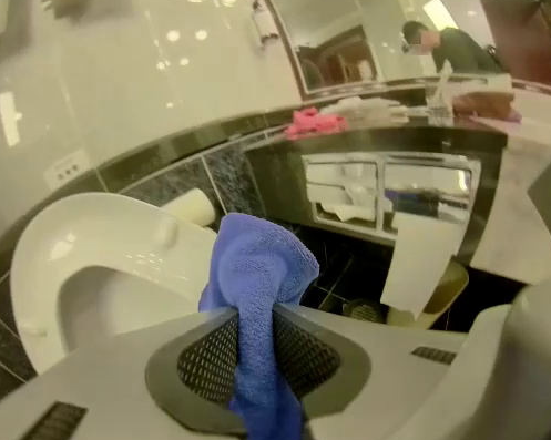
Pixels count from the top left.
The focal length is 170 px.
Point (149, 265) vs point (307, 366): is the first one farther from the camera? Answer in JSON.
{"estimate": true}
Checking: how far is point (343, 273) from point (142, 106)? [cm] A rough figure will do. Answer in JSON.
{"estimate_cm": 115}
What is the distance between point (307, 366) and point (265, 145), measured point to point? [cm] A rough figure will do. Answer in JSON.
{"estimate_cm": 42}
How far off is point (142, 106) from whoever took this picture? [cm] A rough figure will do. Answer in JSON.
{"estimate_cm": 25}
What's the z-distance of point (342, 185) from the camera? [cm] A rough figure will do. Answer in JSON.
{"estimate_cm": 32}
